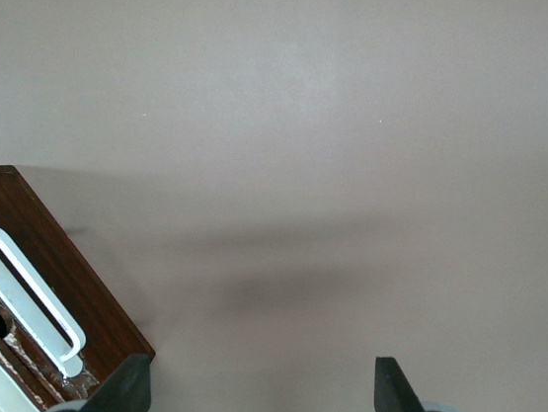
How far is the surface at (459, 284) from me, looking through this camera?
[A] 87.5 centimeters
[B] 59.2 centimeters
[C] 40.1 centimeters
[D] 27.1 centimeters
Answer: B
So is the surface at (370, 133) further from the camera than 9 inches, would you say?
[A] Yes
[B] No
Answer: A
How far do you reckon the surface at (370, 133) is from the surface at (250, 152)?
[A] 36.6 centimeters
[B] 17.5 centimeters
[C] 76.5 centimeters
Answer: B
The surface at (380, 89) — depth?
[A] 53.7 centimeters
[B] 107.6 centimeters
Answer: A
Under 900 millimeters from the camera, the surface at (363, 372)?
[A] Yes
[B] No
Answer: A
